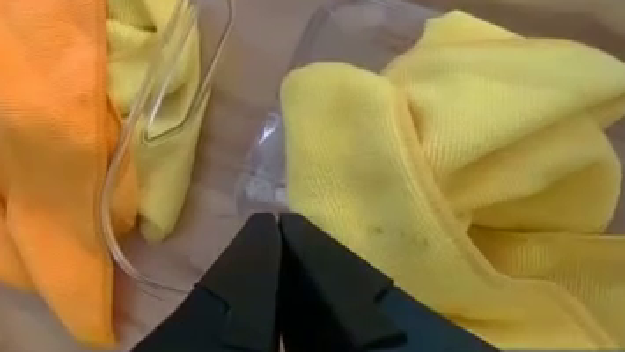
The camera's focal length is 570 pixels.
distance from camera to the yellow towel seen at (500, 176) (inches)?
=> 9.0 inches.
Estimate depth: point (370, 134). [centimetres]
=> 23.6 centimetres.
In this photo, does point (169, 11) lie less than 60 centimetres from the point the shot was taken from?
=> Yes.
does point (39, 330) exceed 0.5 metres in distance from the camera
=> No.
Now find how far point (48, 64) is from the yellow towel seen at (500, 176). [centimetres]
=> 23.8 centimetres.
